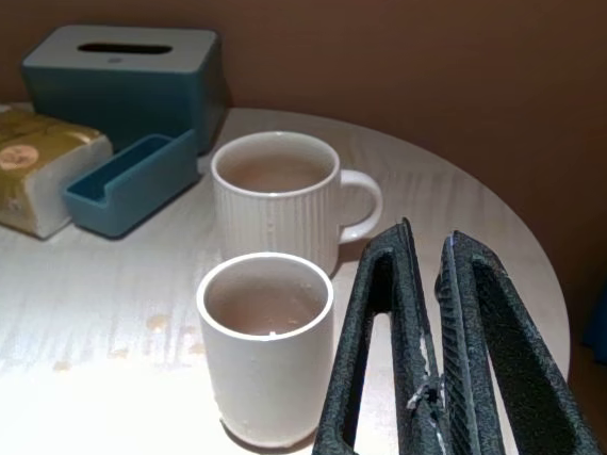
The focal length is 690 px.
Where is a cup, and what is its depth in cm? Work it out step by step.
Pixel: (286, 163)
Edge pixels: (214, 188), (381, 213)
Span in pixels = √((381 - 214)² + (213 - 188)²) = 169 px
Real span ≈ 13.1 cm
Distance from the camera = focal length · real span / span in pixels = 690 · 13.1 / 169 = 53.5 cm
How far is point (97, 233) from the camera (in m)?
0.583
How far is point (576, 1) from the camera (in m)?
0.717
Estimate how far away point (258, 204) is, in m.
0.466
